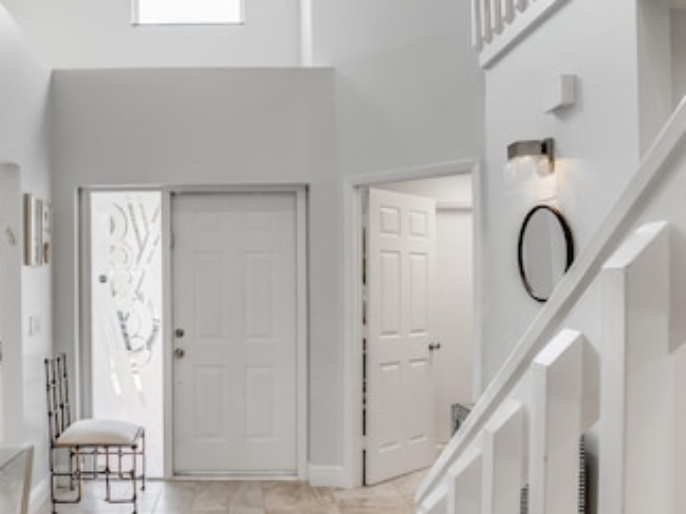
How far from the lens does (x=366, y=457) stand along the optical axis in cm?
502

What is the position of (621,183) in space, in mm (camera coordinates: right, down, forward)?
(960, -252, 2836)

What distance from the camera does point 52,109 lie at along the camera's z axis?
493cm

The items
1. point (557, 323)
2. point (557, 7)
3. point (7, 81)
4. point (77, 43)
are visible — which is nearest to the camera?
point (557, 323)

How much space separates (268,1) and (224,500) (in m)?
3.90

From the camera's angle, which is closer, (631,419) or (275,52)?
(631,419)

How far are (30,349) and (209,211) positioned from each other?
1.56 meters

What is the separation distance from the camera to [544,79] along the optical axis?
3.44m

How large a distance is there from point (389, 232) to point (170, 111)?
1.68 metres

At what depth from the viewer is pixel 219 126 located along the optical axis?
509 centimetres

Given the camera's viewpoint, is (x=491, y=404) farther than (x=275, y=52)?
No

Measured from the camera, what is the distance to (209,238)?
204 inches

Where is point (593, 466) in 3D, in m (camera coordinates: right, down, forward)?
(0.90, 0.76, 2.87)

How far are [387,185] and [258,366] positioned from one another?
59.2 inches

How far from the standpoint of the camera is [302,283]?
17.0 ft

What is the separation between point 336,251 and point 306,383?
910 millimetres

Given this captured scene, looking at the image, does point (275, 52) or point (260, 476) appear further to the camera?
point (275, 52)

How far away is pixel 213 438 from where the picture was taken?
5140mm

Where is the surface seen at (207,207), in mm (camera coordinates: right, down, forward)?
(-944, -343, 5186)

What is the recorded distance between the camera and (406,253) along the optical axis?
5379 millimetres

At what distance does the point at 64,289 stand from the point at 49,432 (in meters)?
0.96

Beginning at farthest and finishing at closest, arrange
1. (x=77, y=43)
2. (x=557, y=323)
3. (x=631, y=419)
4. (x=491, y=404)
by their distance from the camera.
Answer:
(x=77, y=43), (x=491, y=404), (x=557, y=323), (x=631, y=419)

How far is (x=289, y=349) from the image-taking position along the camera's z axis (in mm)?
5213
